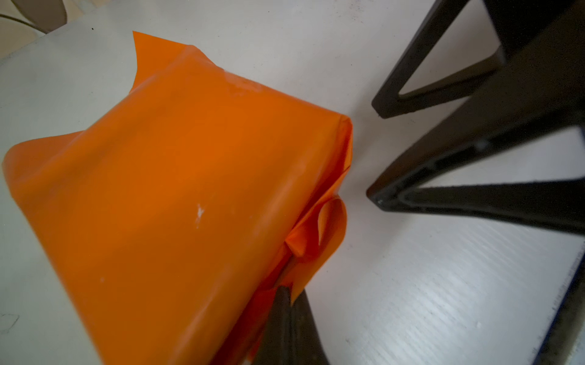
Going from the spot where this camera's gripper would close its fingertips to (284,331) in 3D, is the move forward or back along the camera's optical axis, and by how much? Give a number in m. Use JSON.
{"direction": "back", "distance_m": 0.028}

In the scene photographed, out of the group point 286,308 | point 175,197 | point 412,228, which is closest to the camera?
point 286,308

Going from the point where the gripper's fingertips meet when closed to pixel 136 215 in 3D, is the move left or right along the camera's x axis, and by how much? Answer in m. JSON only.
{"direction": "left", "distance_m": 0.084}

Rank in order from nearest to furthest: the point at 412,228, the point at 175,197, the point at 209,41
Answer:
the point at 175,197 < the point at 412,228 < the point at 209,41

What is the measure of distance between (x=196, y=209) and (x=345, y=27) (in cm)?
28.3

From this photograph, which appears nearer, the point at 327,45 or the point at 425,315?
the point at 425,315

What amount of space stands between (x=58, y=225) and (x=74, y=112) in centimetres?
20.9

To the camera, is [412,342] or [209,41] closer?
[412,342]

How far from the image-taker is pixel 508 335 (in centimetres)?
12.1

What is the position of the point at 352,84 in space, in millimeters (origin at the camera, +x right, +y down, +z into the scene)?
(66, -98, 219)

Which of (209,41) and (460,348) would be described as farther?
(209,41)

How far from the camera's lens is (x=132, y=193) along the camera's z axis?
0.375 feet

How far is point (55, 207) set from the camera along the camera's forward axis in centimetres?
13.4

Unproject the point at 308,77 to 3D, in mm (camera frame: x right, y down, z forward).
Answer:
(19, -110, 231)

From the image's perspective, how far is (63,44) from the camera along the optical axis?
34.1cm

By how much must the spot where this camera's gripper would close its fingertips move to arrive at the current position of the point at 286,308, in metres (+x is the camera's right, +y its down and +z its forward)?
(-0.002, -0.005, -0.017)

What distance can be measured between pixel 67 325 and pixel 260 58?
296mm

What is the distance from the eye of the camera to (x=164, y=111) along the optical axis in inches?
5.49

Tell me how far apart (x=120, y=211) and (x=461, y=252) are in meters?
0.217

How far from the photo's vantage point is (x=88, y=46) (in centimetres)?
32.7

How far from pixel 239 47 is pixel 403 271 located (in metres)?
0.301

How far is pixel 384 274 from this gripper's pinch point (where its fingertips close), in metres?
0.080

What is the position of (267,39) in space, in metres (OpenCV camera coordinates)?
(-0.032, -0.179, 0.273)

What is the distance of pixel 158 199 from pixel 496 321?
0.689 feet

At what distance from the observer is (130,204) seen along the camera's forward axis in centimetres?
11.2

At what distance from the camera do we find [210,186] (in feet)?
0.355

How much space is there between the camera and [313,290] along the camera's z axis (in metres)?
0.143
